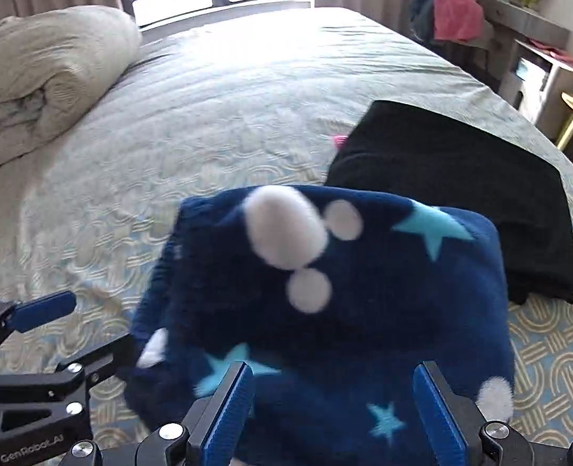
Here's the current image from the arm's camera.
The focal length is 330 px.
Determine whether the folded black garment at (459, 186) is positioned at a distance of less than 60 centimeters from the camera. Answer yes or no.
yes
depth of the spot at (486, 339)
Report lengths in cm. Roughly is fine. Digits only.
16
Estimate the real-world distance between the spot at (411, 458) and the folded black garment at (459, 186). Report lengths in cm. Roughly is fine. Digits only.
26
